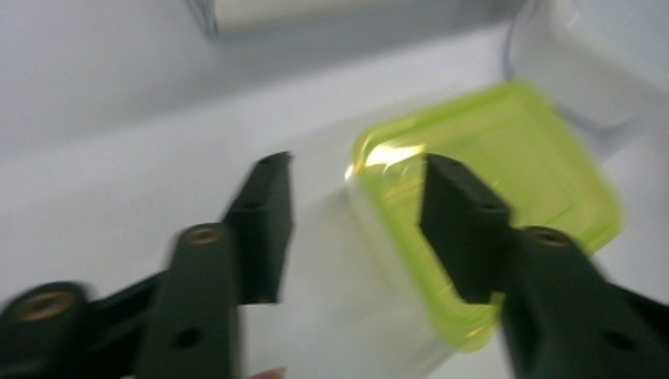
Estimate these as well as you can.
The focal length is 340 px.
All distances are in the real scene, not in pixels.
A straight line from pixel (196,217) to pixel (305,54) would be 13.7 cm long.
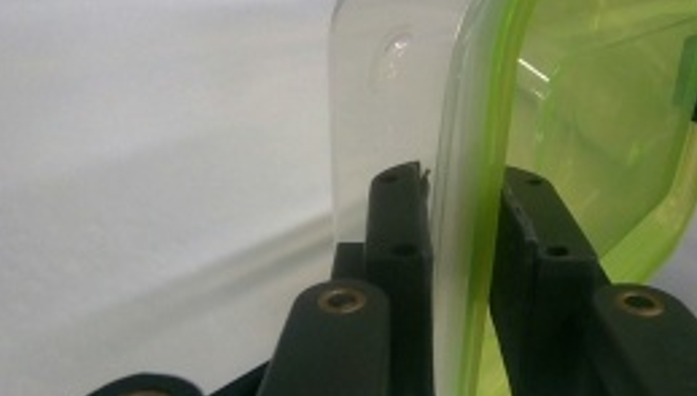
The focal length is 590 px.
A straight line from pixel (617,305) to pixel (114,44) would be 17.7 cm long.
